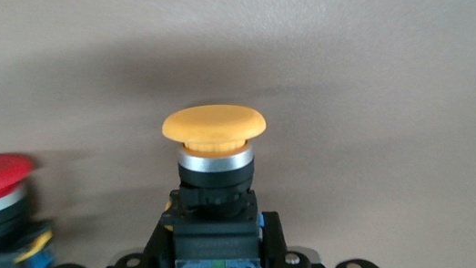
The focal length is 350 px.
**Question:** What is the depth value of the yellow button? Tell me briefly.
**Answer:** The depth of the yellow button is 0.135m.

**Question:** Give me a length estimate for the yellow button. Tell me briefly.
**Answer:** The physical length of the yellow button comes to roughly 0.041m.

